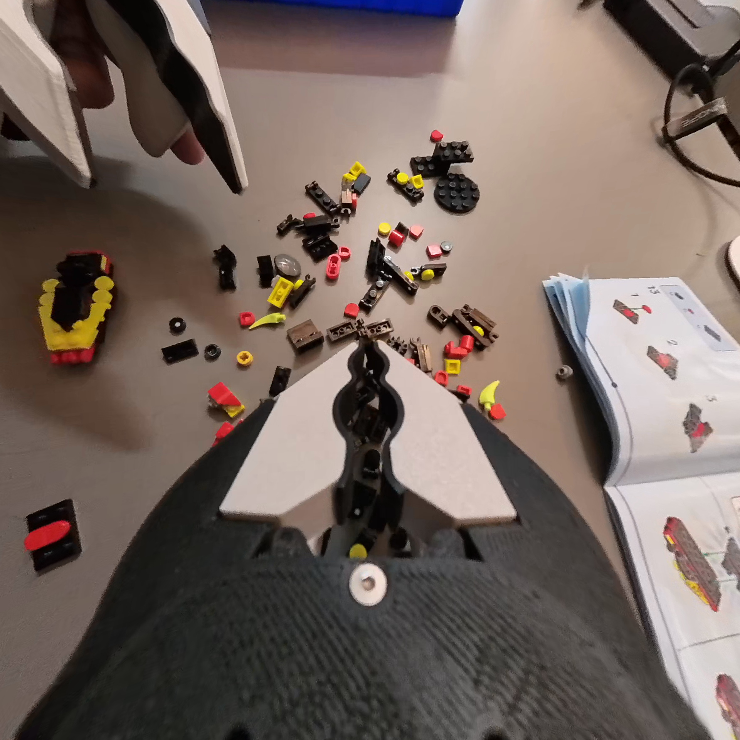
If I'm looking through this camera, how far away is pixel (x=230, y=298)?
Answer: Estimated at 182 mm.
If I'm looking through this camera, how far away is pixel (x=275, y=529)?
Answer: Estimated at 63 mm.
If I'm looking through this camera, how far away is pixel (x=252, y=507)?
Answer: Estimated at 65 mm.
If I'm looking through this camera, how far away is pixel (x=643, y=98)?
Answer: Estimated at 275 mm.
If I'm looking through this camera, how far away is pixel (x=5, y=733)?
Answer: Estimated at 119 mm.
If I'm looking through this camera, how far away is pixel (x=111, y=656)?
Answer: Estimated at 45 mm.
